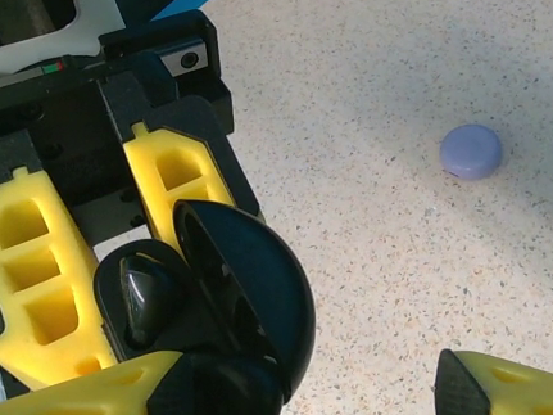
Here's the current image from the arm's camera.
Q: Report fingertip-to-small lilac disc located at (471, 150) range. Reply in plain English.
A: Something like 346 mm.
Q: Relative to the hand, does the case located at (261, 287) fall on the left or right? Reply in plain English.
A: Looks like left.
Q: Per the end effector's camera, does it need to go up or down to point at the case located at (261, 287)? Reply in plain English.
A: The gripper should go up.
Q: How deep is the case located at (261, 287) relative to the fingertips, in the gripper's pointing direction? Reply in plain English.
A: About 12 mm.
